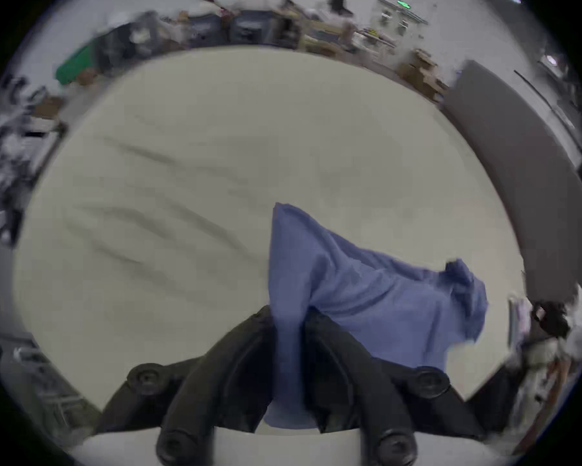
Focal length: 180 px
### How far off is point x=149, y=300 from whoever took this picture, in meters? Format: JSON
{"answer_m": 0.185}

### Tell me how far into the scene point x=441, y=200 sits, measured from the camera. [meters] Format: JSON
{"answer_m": 0.346}

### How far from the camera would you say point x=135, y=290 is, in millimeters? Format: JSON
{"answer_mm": 185}

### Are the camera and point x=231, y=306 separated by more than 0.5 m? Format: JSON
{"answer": false}

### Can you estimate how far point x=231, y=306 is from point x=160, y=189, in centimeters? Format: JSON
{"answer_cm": 22.0}

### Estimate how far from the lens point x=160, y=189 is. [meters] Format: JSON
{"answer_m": 0.248}

